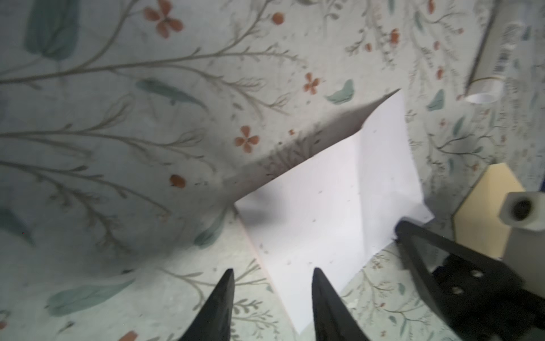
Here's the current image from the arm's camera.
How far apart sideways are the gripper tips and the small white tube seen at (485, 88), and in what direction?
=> Right by 8.9 inches.
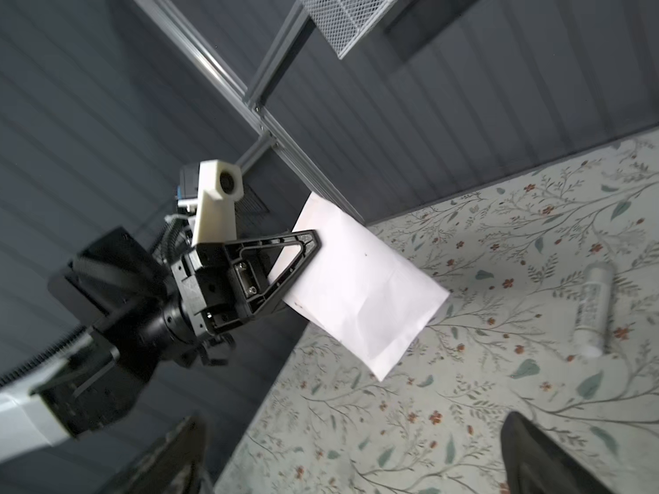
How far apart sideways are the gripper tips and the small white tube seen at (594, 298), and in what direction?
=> Right by 10.0 inches.
